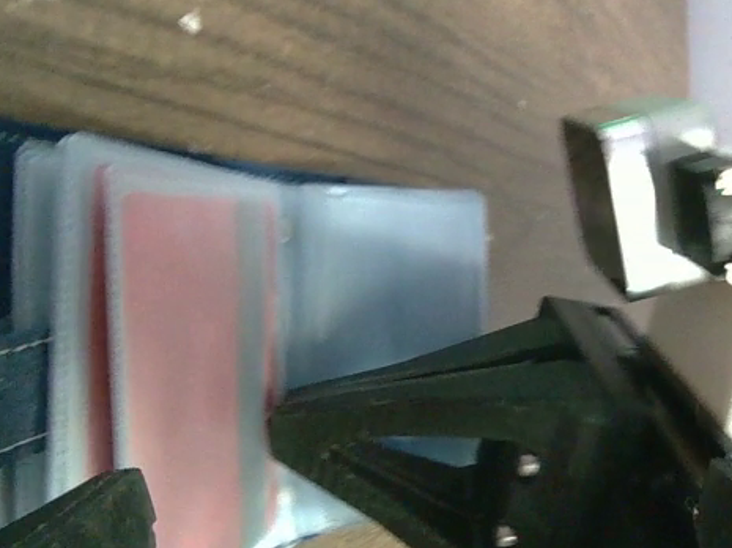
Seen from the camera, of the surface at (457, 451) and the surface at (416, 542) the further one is the surface at (457, 451).
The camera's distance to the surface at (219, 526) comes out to 142 mm.
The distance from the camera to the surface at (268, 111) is 173 mm.
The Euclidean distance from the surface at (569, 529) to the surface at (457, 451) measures 56 mm.
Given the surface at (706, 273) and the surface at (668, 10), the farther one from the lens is the surface at (668, 10).
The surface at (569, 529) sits 136 mm from the camera.
